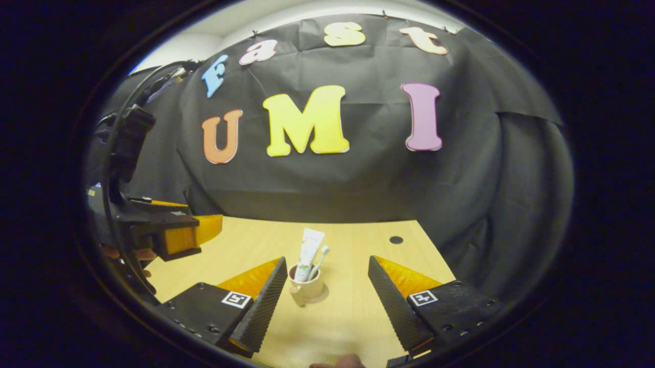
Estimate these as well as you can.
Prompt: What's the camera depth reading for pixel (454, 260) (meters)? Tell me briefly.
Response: Roughly 0.691 m.

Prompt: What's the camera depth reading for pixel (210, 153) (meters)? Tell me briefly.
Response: Roughly 0.730 m.

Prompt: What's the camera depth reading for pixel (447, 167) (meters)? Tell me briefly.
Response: Roughly 0.541 m.

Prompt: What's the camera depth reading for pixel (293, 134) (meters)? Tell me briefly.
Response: Roughly 0.648 m.

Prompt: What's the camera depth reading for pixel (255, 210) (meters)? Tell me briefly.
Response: Roughly 0.743 m.

